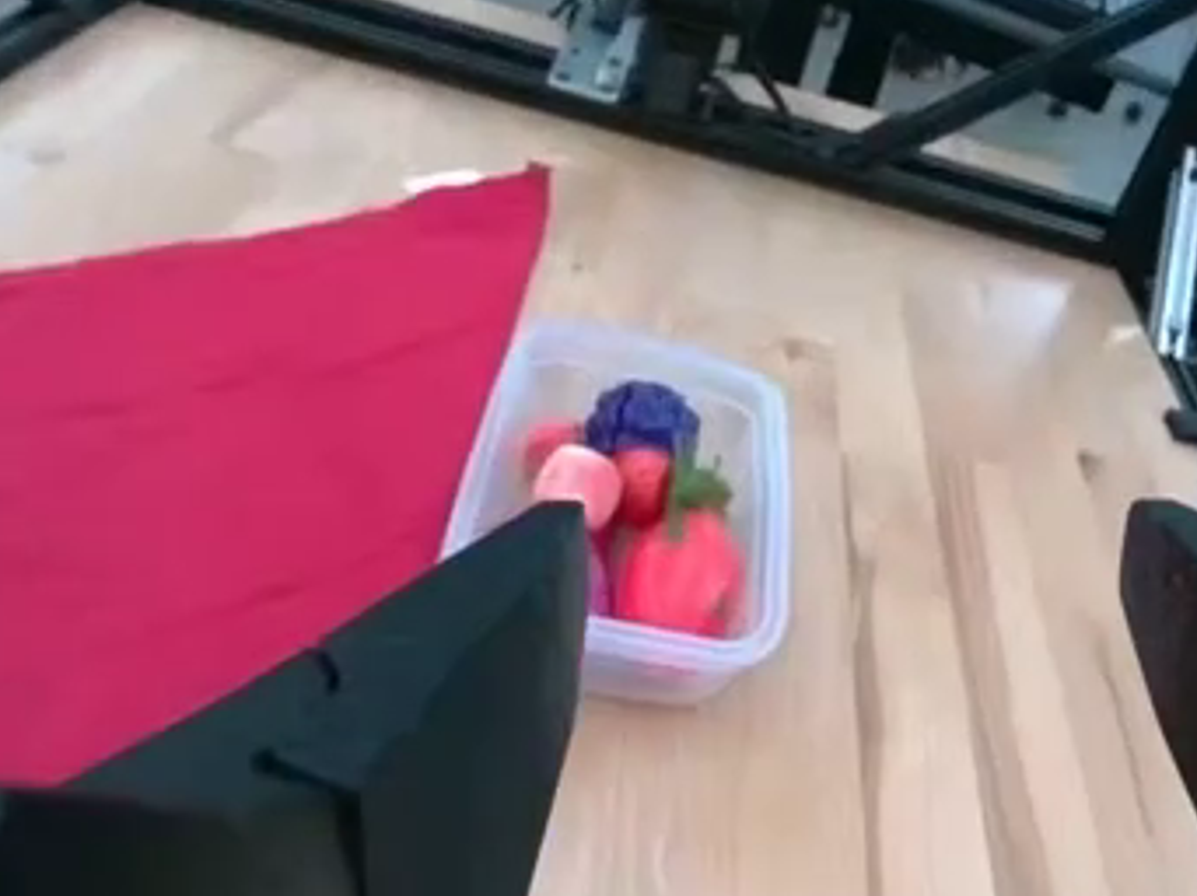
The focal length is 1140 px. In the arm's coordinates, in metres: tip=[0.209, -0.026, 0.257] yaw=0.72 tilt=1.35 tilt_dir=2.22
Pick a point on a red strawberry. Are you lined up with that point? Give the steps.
Red strawberry: at (649, 463)
Spot straight below the gripper: below the image
Gap right in the image ~ 0.007 m
Gap up in the image ~ 0.268 m
Image right, in the arm's axes = (cos(yaw), sin(yaw)) = (cos(0.72), sin(0.72)) = (0.752, 0.659)
Image up, in the arm's axes = (-sin(yaw), cos(yaw)) = (-0.659, 0.752)
Move = gap right * image right + gap up * image up = 0.007 * (0.752, 0.659) + 0.268 * (-0.659, 0.752) = (-0.171, 0.206) m
Target = tip + move = (0.209, -0.026) + (-0.171, 0.206) = (0.038, 0.180) m
Distance to move = sqrt((-0.171)**2 + 0.206**2) = 0.268 m
Lined up (within 0.02 m)? 0.268 >= 0.02, so no
